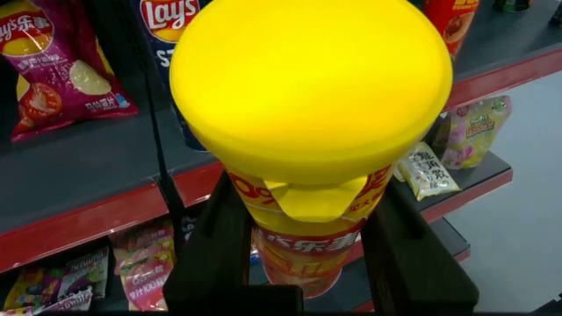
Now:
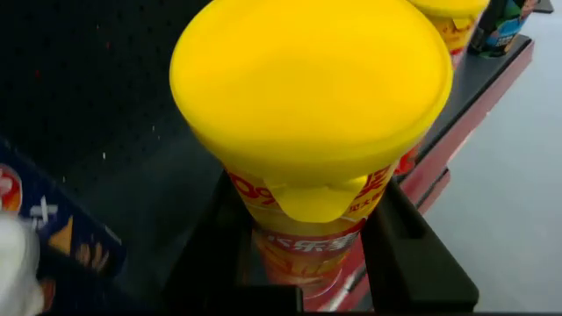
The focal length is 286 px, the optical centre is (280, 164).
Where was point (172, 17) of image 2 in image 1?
out of view
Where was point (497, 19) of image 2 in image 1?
out of view
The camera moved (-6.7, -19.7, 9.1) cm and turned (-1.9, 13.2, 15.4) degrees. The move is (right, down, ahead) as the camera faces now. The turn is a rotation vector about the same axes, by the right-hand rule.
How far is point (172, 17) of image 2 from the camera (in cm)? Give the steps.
In image 1: out of view, so can't triangulate
Depth by eye ≈ 37.2 cm
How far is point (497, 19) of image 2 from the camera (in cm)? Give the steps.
In image 1: out of view, so can't triangulate
Depth by eye ≈ 48.8 cm
